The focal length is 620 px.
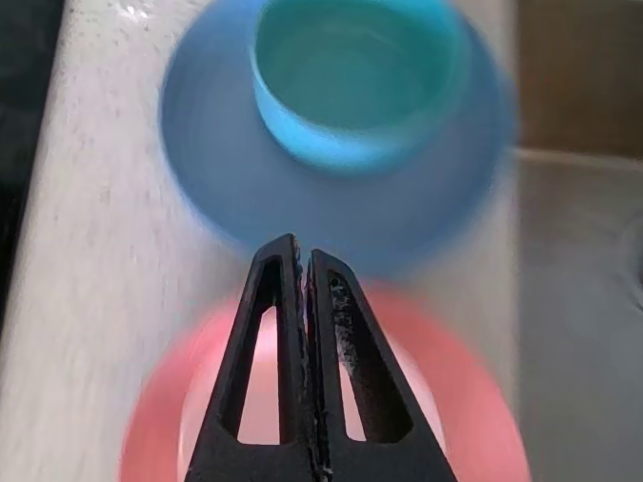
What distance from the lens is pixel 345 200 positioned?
346 millimetres

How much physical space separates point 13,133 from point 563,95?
0.406 m

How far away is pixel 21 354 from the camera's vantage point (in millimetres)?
294

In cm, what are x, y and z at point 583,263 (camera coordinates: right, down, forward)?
(23.5, 2.2, 60.0)

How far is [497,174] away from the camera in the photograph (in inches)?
13.96

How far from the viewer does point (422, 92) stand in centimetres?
36.1

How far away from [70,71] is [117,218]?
0.099 meters

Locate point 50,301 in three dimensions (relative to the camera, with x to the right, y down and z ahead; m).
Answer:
(-0.142, 0.031, 0.305)

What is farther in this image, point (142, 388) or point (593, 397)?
point (593, 397)

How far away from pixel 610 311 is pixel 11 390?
1.668 ft

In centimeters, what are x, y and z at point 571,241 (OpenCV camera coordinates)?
(22.7, 0.2, 60.6)

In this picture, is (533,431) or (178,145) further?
(533,431)

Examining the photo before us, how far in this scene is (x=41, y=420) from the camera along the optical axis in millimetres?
286

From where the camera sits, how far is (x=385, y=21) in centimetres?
36.8

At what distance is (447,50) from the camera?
34.5 centimetres

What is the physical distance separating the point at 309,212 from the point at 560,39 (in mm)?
245

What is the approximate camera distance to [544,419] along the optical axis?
0.544 meters

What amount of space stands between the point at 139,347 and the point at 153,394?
0.027 m

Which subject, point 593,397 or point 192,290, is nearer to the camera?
point 192,290

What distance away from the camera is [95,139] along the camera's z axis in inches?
13.42

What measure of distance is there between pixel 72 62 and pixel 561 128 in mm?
403
